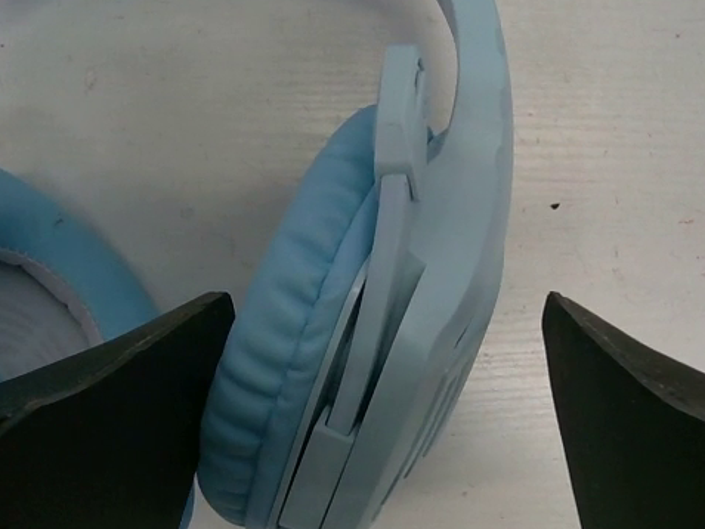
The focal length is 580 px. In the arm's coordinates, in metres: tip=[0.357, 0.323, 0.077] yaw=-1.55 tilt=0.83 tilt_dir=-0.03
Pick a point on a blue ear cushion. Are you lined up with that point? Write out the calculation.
Blue ear cushion: at (317, 253)
Where the gripper would land if it went straight down: (386, 311)
Offset right in the picture: about -0.015 m
Offset up in the picture: about 0.017 m
Picture right, in the arm's axes = (cos(yaw), sin(yaw)) = (cos(-1.55), sin(-1.55)) = (0.021, -1.000)
Picture up, in the arm's axes = (-sin(yaw), cos(yaw)) = (1.000, 0.021)
Move = offset right * picture right + offset up * picture up = -0.015 * (0.021, -1.000) + 0.017 * (1.000, 0.021) = (0.017, 0.015) m
New position = tip + move = (0.357, 0.323) + (0.017, 0.015) = (0.374, 0.338) m
Length of the move = sqrt(0.017^2 + 0.015^2) = 0.023 m
Lined up (within 0.02 m)? 0.023 >= 0.02, so no
